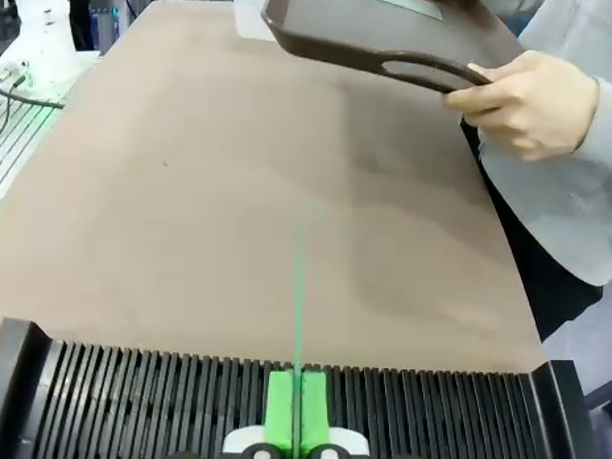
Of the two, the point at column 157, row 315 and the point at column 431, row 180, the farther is the point at column 431, row 180.
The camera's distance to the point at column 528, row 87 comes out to 32.2 centimetres.
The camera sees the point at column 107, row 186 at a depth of 50.3 centimetres.
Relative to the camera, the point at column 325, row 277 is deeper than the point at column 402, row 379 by 9.1 centimetres.
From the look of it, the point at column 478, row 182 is 60.4 centimetres from the camera.
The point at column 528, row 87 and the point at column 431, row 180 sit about 27.0 centimetres from each other.
